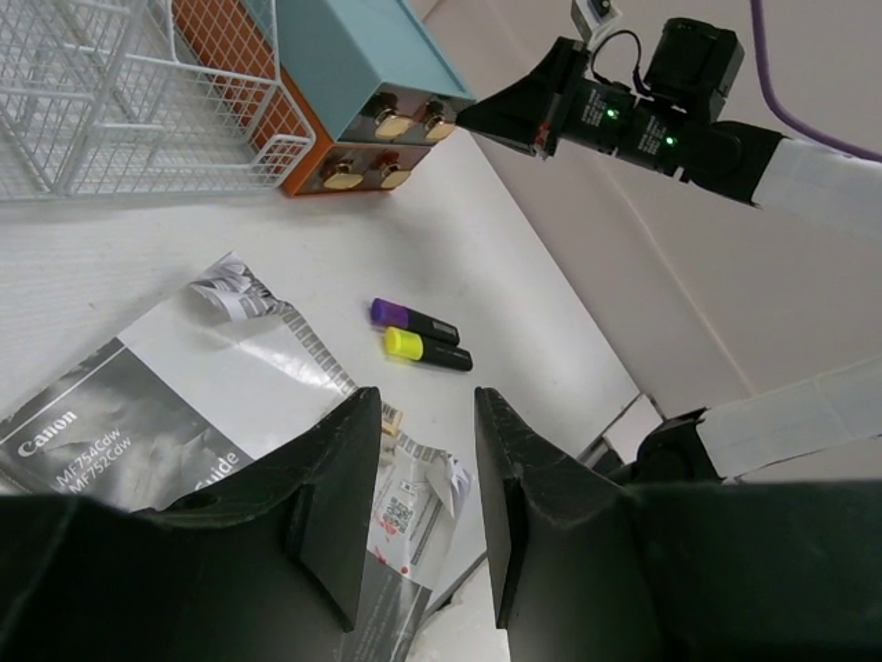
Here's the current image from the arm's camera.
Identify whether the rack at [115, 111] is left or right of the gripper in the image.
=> left
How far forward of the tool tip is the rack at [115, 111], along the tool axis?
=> approx. 32.1 centimetres
